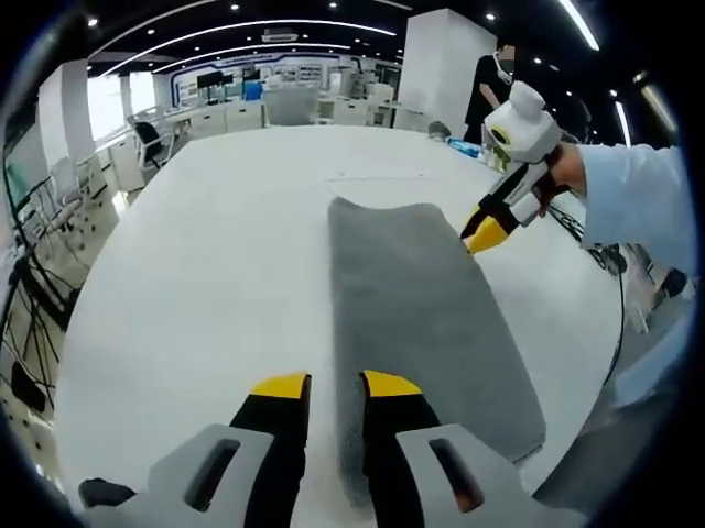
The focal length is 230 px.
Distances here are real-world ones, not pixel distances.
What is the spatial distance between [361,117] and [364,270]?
281.3cm

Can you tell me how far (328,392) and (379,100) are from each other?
3619 millimetres

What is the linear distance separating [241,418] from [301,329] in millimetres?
140

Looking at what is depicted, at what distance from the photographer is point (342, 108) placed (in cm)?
224.8

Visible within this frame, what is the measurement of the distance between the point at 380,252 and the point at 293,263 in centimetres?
10.5

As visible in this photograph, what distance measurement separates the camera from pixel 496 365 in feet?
0.61

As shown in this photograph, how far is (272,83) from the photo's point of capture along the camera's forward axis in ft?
7.70

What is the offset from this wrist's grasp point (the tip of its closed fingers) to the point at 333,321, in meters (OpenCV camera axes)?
(-0.009, -0.001, 0.089)

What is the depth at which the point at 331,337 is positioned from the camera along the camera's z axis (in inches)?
7.95

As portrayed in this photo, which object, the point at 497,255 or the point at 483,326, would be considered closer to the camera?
the point at 483,326

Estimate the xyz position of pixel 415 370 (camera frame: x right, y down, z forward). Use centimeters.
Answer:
(6.0, 8.7, 18.1)

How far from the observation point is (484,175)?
64.0 cm

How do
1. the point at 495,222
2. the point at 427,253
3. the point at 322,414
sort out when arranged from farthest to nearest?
1. the point at 427,253
2. the point at 495,222
3. the point at 322,414

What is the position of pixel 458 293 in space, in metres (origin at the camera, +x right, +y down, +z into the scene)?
(0.133, 0.029, 0.252)

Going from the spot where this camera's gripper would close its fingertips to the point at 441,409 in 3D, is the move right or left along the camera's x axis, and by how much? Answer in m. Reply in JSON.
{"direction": "right", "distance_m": 0.080}

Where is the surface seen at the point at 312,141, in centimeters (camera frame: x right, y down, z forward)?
(-10.7, -40.4, 66.0)

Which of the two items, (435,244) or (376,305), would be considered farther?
(435,244)

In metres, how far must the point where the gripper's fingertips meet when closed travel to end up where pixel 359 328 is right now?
0.09

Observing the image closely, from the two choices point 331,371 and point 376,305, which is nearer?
point 331,371

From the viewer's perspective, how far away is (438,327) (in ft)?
0.71

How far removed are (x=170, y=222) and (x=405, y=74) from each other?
4.30 m

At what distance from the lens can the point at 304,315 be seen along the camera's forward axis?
216 mm

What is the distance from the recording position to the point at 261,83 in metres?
2.38

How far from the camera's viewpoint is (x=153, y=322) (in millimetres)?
180

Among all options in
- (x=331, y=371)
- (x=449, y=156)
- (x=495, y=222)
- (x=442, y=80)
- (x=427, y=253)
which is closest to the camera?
(x=331, y=371)

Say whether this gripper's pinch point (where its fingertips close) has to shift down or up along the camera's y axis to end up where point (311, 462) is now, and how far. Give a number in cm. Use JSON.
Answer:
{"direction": "down", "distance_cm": 8.7}

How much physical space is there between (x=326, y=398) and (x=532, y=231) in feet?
1.78
